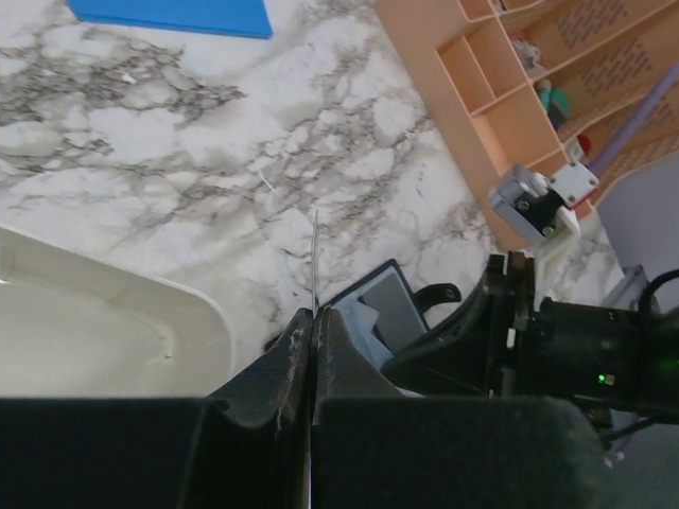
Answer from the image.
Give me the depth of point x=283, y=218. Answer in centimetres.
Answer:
It's about 37.1 cm away.
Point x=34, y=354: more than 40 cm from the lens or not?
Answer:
No
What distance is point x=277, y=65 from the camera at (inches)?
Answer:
Close to 16.1 in.
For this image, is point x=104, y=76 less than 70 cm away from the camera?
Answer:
Yes
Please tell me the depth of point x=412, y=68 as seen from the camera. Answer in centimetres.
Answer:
Maybe 51.6 cm.
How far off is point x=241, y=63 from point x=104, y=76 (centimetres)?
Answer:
Around 11.3 cm.
